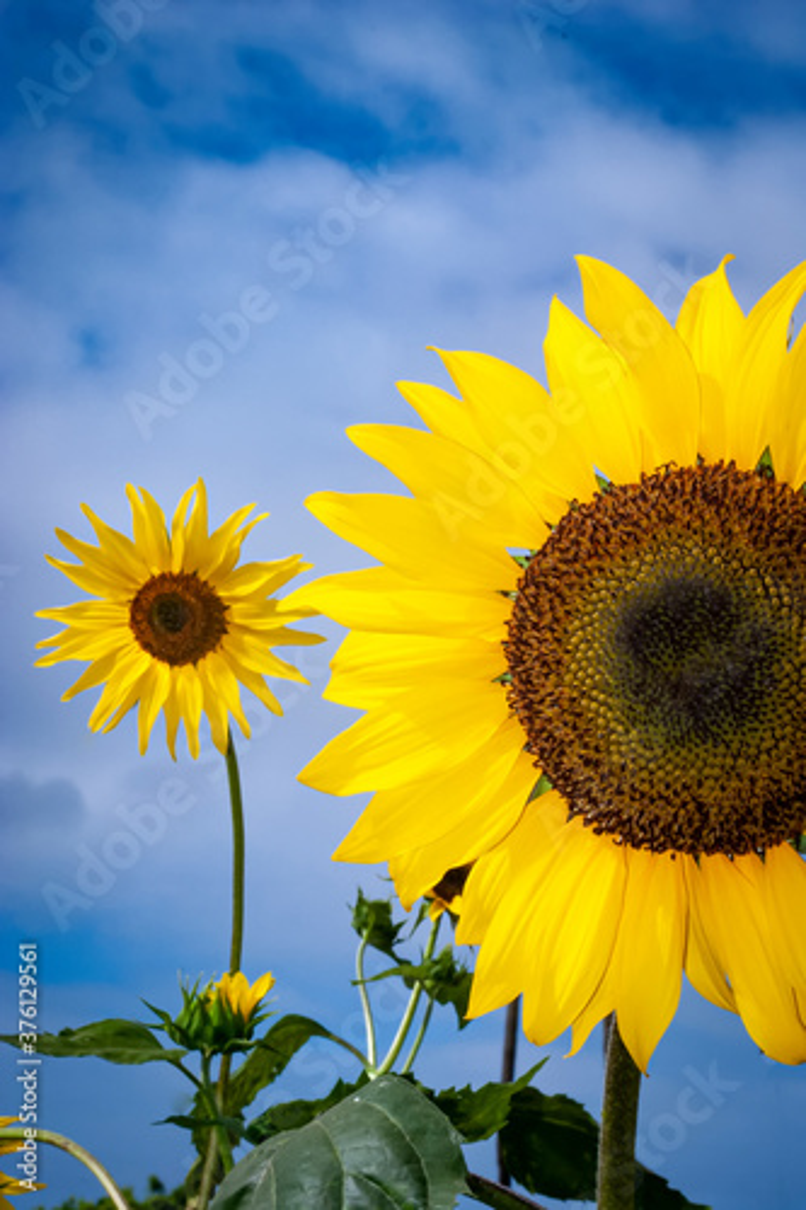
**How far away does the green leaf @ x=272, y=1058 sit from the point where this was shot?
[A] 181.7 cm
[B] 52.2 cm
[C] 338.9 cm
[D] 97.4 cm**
[D] 97.4 cm

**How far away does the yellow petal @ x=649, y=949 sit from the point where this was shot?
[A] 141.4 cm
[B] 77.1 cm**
[B] 77.1 cm

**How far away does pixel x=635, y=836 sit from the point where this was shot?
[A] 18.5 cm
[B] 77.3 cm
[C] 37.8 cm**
[B] 77.3 cm

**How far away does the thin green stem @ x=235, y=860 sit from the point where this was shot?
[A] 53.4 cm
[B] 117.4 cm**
[B] 117.4 cm

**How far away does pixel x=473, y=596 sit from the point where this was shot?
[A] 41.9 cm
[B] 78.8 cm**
[B] 78.8 cm

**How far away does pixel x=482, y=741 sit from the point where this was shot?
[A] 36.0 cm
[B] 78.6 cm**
[B] 78.6 cm

